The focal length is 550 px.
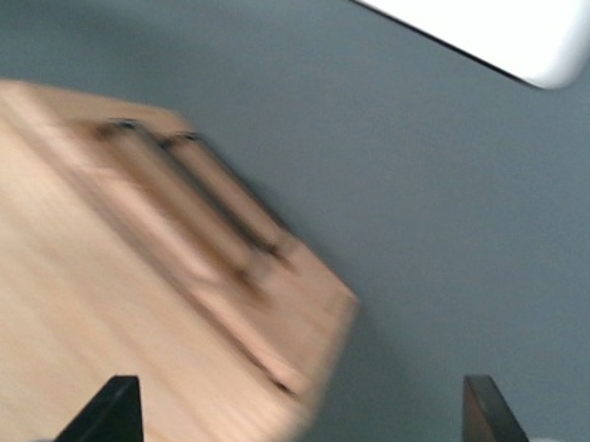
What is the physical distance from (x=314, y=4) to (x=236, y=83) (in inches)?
5.32

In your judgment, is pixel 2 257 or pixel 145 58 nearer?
pixel 2 257

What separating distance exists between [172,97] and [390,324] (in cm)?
39.8

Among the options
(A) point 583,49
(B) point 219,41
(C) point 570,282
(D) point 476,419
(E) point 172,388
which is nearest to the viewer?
(D) point 476,419

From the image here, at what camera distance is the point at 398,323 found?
683 millimetres

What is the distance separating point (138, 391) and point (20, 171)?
0.743 ft

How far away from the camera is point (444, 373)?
679 millimetres

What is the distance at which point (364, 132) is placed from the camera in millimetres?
659

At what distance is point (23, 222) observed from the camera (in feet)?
1.079

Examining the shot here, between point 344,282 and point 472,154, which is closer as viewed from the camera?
point 472,154

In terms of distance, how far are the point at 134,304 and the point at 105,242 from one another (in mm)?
39

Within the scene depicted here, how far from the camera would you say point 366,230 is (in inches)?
26.58

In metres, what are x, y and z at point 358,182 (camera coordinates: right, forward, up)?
(0.079, 0.669, 0.047)

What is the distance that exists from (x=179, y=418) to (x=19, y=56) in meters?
0.611

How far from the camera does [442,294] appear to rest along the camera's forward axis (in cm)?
66.7

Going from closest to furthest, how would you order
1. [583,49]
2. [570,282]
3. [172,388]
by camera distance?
[172,388]
[583,49]
[570,282]

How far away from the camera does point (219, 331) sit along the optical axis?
0.319 m

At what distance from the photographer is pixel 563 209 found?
0.624 m

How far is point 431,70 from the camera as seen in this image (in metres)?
0.633

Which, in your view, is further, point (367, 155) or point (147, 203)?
point (367, 155)

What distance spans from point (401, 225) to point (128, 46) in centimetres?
41.5

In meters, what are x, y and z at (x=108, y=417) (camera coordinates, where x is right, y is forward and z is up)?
(-0.042, 0.127, -0.044)

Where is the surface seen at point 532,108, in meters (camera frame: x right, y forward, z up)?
(0.276, 0.616, 0.131)
